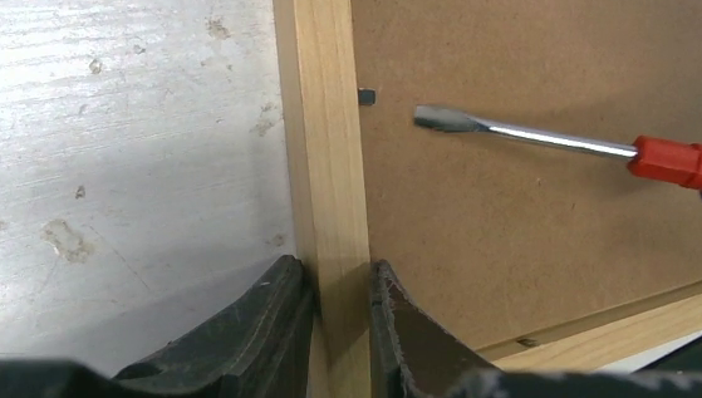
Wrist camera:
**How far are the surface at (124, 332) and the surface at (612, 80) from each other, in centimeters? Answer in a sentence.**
A straight line from the surface at (124, 332) to the surface at (612, 80) would be 17.4 centimeters long.

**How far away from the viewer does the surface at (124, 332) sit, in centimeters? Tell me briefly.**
The surface at (124, 332) is at a depth of 13.4 centimeters.

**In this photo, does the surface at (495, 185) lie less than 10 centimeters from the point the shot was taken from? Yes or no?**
no

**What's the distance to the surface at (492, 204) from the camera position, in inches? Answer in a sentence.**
From where the picture was taken, the surface at (492, 204) is about 6.8 inches away.

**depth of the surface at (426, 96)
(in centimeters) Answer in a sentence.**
In this image, the depth of the surface at (426, 96) is roughly 15.8 centimeters.

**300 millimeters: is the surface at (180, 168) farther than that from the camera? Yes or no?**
no

